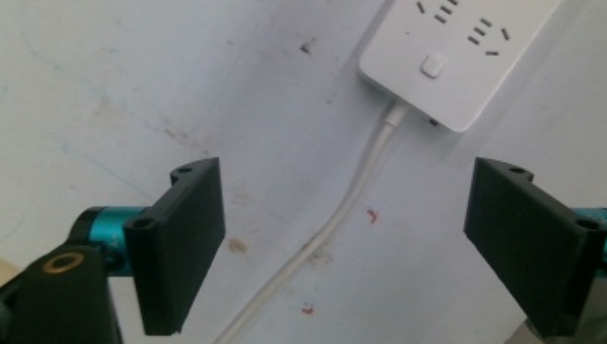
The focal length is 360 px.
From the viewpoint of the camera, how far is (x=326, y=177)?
275mm

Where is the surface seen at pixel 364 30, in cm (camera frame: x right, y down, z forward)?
(4.4, -10.3, 25.7)

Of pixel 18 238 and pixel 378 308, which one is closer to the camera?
pixel 378 308

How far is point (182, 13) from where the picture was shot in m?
0.274

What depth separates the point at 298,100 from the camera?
0.270 metres

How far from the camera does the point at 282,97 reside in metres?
0.271

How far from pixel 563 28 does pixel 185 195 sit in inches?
10.99

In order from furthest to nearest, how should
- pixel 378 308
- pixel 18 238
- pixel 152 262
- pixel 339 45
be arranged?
1. pixel 18 238
2. pixel 378 308
3. pixel 339 45
4. pixel 152 262

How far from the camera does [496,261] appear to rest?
0.094m

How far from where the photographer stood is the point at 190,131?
0.285 meters

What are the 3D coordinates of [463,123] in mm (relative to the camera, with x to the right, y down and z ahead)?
(105, -31, 228)

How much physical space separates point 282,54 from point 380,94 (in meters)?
0.079

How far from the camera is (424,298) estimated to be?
0.277 metres

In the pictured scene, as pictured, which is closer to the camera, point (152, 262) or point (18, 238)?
point (152, 262)

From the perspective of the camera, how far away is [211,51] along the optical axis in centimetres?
27.4

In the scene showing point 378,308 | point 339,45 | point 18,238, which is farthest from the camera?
point 18,238

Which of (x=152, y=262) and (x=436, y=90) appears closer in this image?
(x=152, y=262)

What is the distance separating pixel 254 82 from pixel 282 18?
0.051 meters

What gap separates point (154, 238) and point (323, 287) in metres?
0.235

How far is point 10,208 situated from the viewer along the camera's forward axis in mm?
316

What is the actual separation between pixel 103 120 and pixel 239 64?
12.2 centimetres

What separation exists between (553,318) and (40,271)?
0.100m

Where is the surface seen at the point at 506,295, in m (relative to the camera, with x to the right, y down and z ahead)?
(0.157, 0.096, 0.268)
